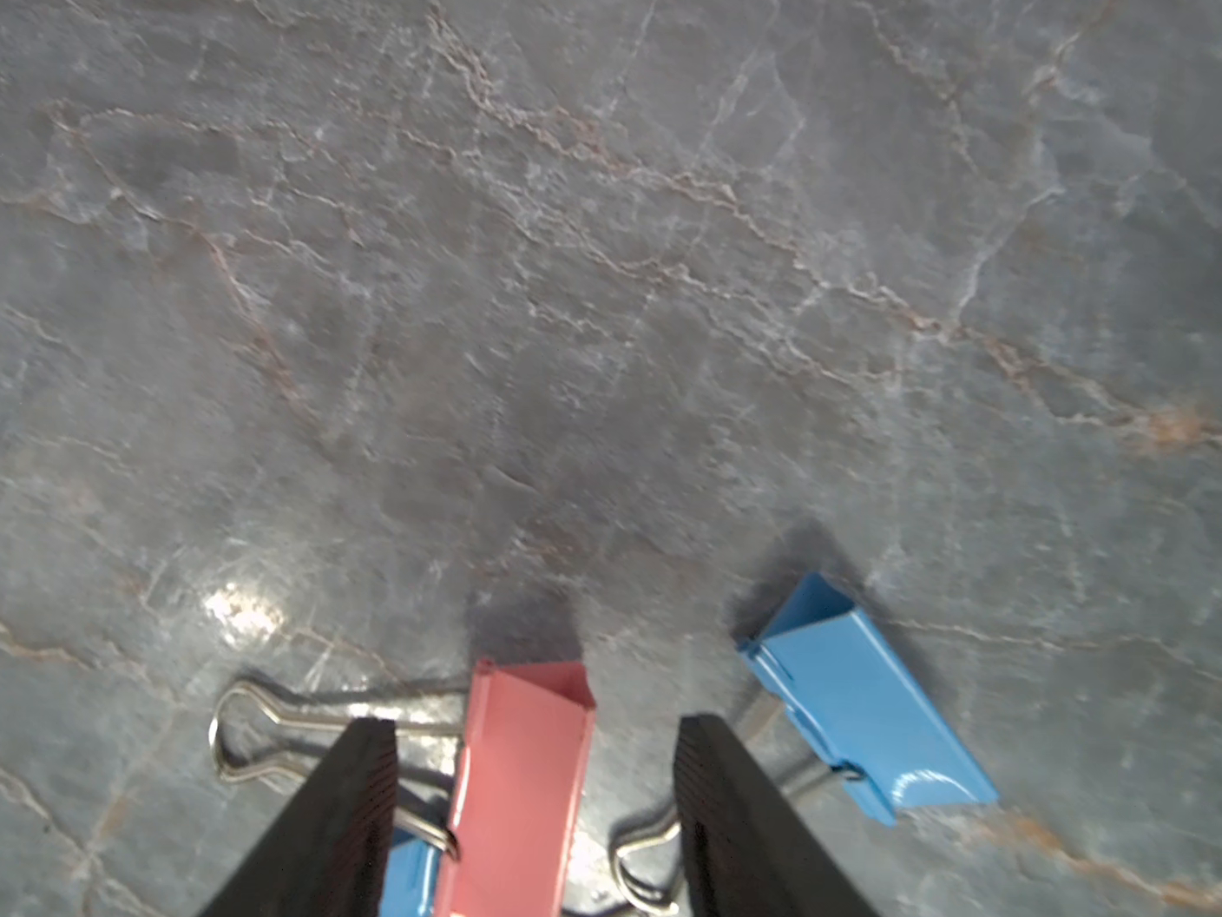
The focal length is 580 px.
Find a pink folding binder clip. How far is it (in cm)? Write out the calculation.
Position in the image: (528, 702)
Edge pixels: (454, 788), (577, 809)
Span in the image = √((577 - 454)² + (809 - 788)²) = 125 px
True span ≈ 2.6 cm
Depth = focal length × true span / span in the image = 580 × 2.6 / 125 = 12.1 cm
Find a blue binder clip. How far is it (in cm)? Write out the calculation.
Position in the image: (869, 721)
Edge pixels: (816, 754), (913, 679)
Span in the image = √((913 - 816)² + (754 - 679)²) = 123 px
True span ≈ 2.6 cm
Depth = focal length × true span / span in the image = 580 × 2.6 / 123 = 12.3 cm
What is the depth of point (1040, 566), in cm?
14.2
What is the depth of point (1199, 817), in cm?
14.8
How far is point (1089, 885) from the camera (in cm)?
14.7
